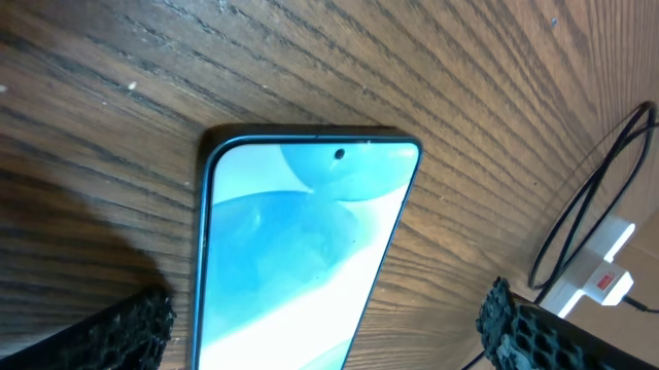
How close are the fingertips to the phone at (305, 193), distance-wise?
0.03 metres
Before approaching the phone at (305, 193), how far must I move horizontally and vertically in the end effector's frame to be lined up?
left 0.01 metres, up 0.03 metres
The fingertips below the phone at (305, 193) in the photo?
yes
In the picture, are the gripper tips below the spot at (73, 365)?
no
